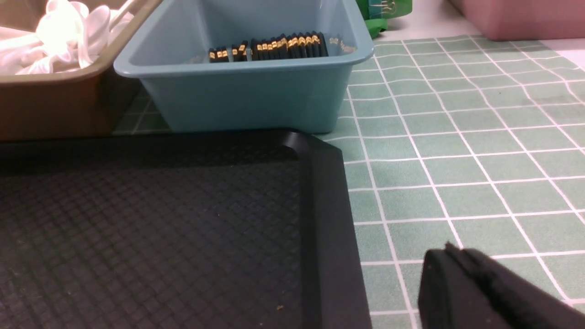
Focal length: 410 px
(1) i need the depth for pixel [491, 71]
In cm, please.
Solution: 52.3 cm
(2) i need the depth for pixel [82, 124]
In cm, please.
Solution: 42.2 cm
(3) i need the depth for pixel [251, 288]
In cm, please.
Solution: 27.7 cm
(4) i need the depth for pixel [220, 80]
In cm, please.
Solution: 37.0 cm
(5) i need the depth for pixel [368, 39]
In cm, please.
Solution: 38.1 cm
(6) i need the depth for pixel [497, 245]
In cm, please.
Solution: 30.3 cm
